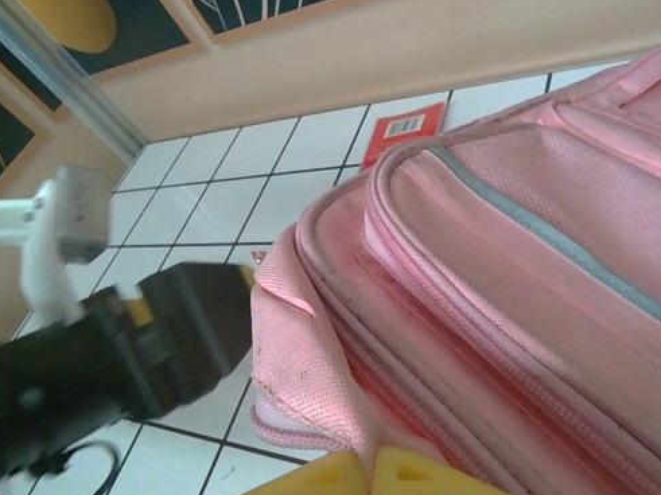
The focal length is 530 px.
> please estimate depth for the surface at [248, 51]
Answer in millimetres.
It's roughly 664 millimetres from the lens.
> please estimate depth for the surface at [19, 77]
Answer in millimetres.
It's roughly 760 millimetres from the lens.
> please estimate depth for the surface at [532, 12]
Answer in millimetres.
It's roughly 500 millimetres from the lens.
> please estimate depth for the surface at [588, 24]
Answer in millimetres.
It's roughly 487 millimetres from the lens.
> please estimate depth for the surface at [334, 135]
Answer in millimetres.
It's roughly 615 millimetres from the lens.
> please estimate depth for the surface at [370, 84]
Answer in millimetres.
It's roughly 633 millimetres from the lens.
